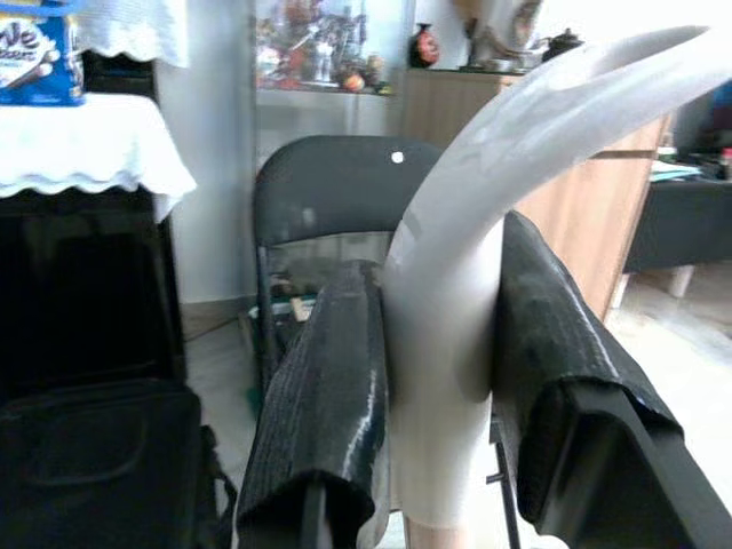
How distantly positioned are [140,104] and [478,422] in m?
0.762

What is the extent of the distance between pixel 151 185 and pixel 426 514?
711mm

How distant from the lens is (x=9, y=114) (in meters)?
0.620

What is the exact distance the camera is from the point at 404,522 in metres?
0.102

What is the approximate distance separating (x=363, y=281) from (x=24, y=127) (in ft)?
2.475

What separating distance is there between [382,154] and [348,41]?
473 millimetres

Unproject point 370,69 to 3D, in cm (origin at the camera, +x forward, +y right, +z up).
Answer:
(119.5, 0.6, 52.0)

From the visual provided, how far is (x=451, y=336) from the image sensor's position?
7.1 centimetres

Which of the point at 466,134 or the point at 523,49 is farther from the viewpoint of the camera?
the point at 523,49

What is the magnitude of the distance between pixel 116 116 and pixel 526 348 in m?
0.759

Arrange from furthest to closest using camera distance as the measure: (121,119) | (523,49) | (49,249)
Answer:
(523,49)
(49,249)
(121,119)

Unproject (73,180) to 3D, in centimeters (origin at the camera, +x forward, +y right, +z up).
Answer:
(67.5, -43.7, 13.1)

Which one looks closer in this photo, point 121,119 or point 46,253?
point 121,119

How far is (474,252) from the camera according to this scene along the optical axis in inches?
2.59

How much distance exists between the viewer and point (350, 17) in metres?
1.128

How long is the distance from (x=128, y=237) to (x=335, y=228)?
0.405 meters

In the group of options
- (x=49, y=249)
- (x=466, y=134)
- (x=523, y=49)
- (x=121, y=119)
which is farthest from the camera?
(x=523, y=49)

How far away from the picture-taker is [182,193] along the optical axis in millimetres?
791

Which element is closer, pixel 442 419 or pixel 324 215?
pixel 442 419

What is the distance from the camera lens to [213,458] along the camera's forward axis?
91.3 cm

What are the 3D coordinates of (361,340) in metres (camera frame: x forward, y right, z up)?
(0.065, -0.001, -0.010)

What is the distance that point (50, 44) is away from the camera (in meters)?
0.672

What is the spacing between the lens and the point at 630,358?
2.42 inches
